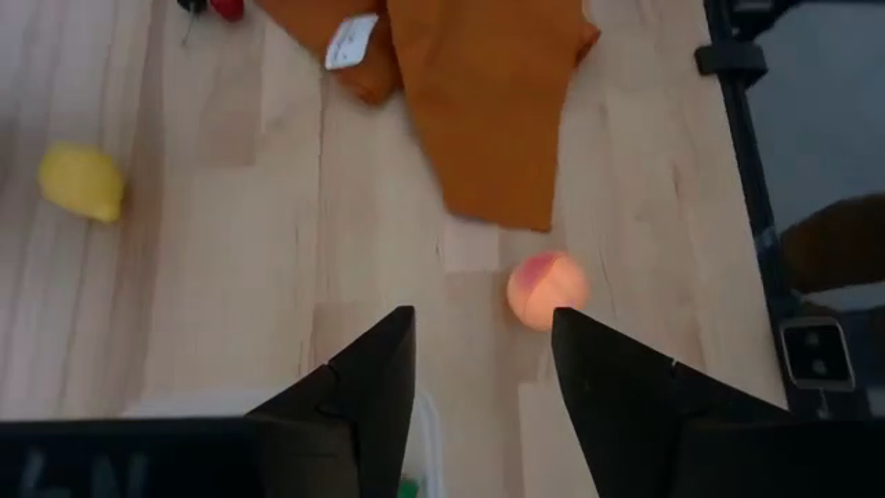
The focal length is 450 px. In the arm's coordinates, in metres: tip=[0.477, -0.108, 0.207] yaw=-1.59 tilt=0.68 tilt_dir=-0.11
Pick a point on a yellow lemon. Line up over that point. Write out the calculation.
Yellow lemon: pixel (80, 179)
Where the gripper would land: (440, 378)
Offset right in the image ≈ -0.238 m
Offset up in the image ≈ 0.123 m
Image right, in the arm's axes = (cos(yaw), sin(yaw)) = (cos(-1.59), sin(-1.59)) = (-0.019, -1.000)
Image up, in the arm's axes = (-sin(yaw), cos(yaw)) = (1.000, -0.019)
Move = offset right × image right + offset up × image up = -0.238 × (-0.019, -1.000) + 0.123 × (1.000, -0.019) = (0.128, 0.236) m
Goal = tip + move = (0.477, -0.108) + (0.128, 0.236) = (0.605, 0.128) m
Length of the move = √(0.128² + 0.236²) = 0.268 m
Lined up before moving (within 0.02 m)? 0.268 ≥ 0.02, so no
